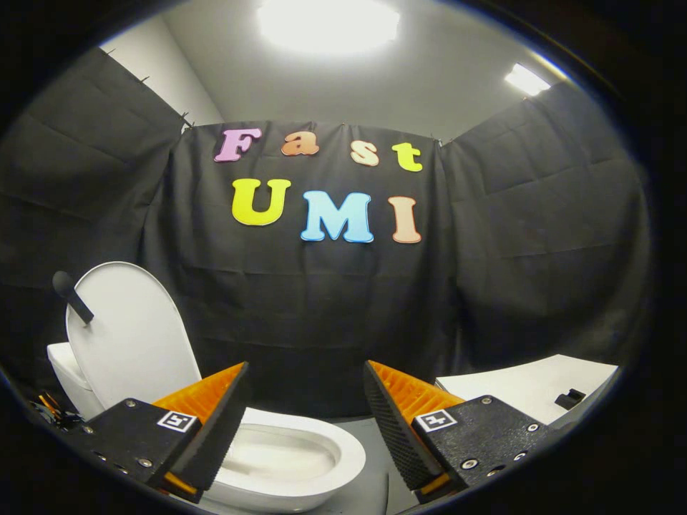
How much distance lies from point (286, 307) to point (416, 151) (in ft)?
4.522

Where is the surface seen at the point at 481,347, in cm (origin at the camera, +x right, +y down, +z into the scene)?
(65.3, 45.5, 86.9)

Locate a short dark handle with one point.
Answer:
(71, 294)

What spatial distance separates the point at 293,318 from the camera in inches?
38.74

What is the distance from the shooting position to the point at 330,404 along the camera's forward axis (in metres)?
0.929

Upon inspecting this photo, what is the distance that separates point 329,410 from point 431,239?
114.3 centimetres

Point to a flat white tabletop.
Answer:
(529, 386)

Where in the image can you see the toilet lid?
[133,336]

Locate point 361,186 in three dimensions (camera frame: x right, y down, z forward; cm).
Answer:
(10.7, -44.6, 123.1)

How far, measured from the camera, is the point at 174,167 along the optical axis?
3.292ft

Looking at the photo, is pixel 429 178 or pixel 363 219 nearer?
pixel 363 219

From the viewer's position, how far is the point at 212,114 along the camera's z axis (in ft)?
6.611

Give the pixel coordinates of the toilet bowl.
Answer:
[285,458]

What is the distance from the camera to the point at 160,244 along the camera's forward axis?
0.913 m

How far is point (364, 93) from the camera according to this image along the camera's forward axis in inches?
75.84

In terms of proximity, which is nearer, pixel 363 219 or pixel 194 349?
pixel 194 349

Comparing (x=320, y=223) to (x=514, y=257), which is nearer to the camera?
(x=514, y=257)

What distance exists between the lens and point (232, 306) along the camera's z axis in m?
0.942

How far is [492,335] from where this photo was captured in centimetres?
83.2

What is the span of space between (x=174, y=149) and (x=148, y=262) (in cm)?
84.8

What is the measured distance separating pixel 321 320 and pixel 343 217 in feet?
1.895
